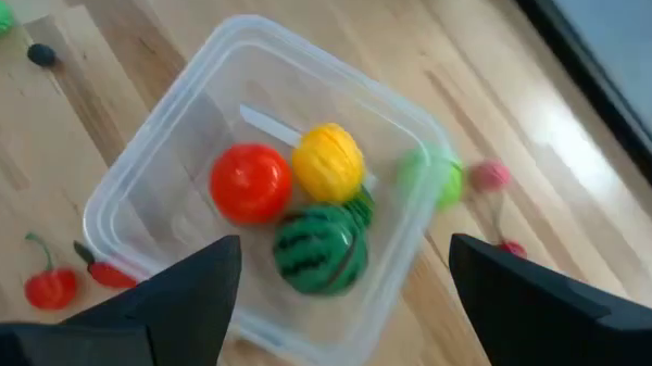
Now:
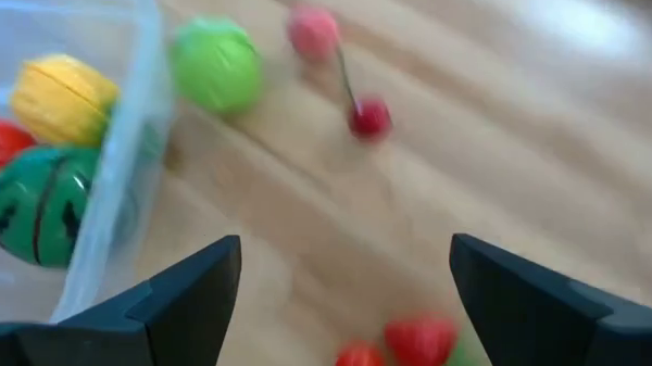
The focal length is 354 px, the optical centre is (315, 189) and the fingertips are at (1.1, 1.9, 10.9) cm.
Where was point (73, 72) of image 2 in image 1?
[350, 148]
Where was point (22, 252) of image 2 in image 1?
[311, 285]
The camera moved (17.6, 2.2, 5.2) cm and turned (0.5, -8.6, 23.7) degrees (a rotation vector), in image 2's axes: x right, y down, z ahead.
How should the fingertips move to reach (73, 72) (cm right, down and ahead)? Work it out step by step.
In image 1: (350, 148)
Lens distortion: small
Without the rotation = (350, 148) rotated by (-0.5, 8.6, -23.7) degrees = (384, 128)
Disparity in x = 384 − 73 = 311 px
Pixels from centre = 384 − 315 = 69 px
Depth = (focal length × move right − pixels from centre × move ahead) ÷ disparity = (354 × 17.6 − 69 × 5.2) ÷ 311 = (6230.4 − 358.8) ÷ 311 = 5871.6 ÷ 311 = 18.9 cm
Right of the camera ≈ -13.1 cm
Down from the camera ≈ -6.4 cm
From the fingertips = (right, down, depth) − fingertips = (-13.1, -6.4, 18.9) − (1.1, 1.9, 10.9) = (-14.2, -8.3, 8.0) cm
Between the fingers? no
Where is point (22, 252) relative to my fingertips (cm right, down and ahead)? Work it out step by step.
In image 1: (311, 285)
Lens distortion: small
Without the rotation = (311, 285) rotated by (-0.5, 8.6, -23.7) degrees = (404, 272)
Disparity in x = 404 − 22 = 382 px
Pixels from centre = 404 − 315 = 89 px
Depth = (focal length × move right − pixels from centre × move ahead) ÷ disparity = (354 × 17.6 − 89 × 5.2) ÷ 382 = (6230.4 − 462.8) ÷ 382 = 5767.6 ÷ 382 = 15.1 cm
Right of the camera ≈ -12.7 cm
Down from the camera ≈ 2.7 cm
From the fingertips = (right, down, depth) − fingertips = (-12.7, 2.7, 15.1) − (1.1, 1.9, 10.9) = (-13.8, 0.8, 4.2) cm
Between the fingers? no
